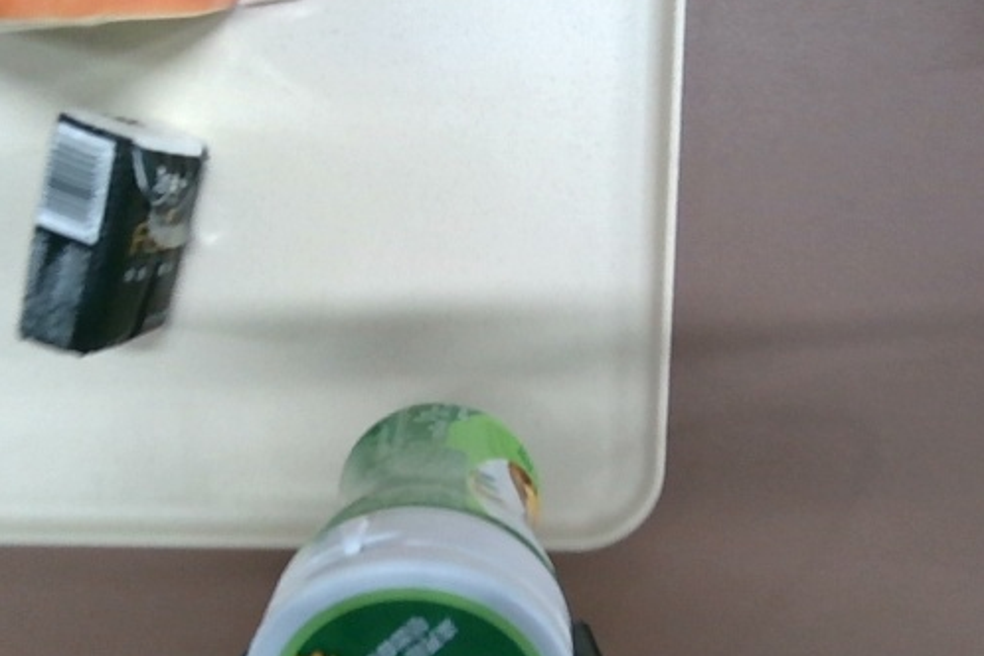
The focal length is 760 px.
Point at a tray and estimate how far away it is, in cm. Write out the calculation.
Pixel: (437, 210)
Edge pixels: (261, 8), (261, 546)
Apparent size = 546 - 8 = 538 px
Physical size ≈ 20.4 cm
Distance = focal length * physical size / apparent size = 760 * 20.4 / 538 = 28.8 cm
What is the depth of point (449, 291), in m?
0.282
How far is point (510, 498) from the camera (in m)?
0.158
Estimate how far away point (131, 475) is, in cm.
31.2
